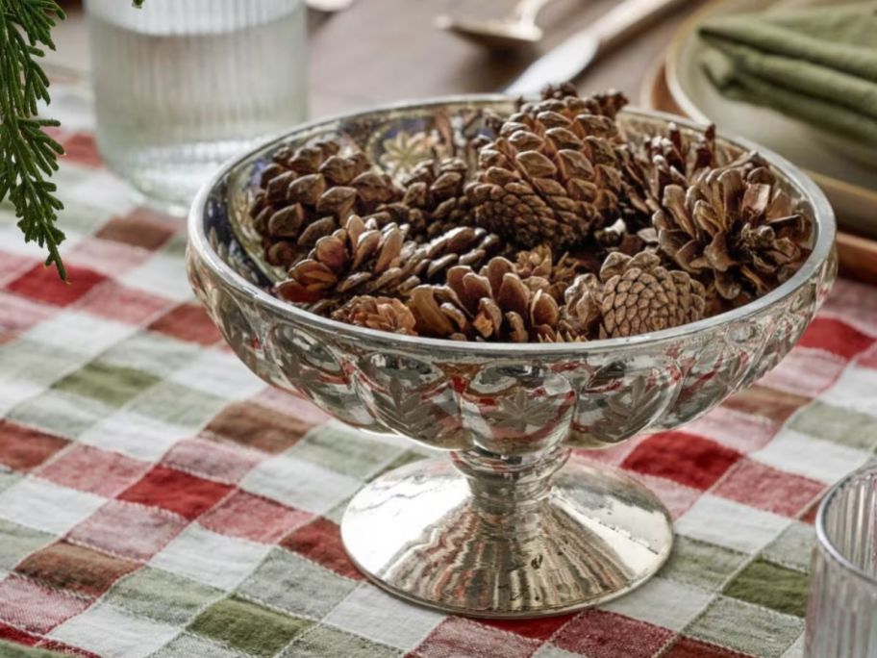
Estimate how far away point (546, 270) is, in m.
0.98
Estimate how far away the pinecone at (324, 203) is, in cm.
102.2
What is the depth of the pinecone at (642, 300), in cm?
94.5
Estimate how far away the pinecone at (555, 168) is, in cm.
99.6
